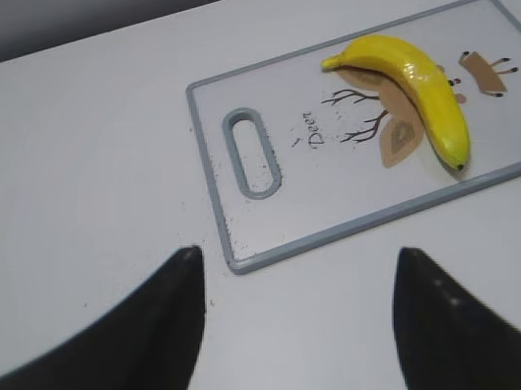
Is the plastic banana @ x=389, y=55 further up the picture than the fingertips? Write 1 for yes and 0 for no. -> 1
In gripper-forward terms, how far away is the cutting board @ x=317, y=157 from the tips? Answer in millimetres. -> 322 millimetres
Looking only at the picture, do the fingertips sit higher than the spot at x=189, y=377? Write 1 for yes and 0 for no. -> 1
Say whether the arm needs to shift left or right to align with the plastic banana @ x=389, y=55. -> right
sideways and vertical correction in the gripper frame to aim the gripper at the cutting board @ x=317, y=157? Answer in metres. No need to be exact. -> 0.02 metres to the right and 0.09 metres down
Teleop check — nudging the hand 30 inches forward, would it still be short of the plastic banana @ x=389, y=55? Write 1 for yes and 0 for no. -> 0
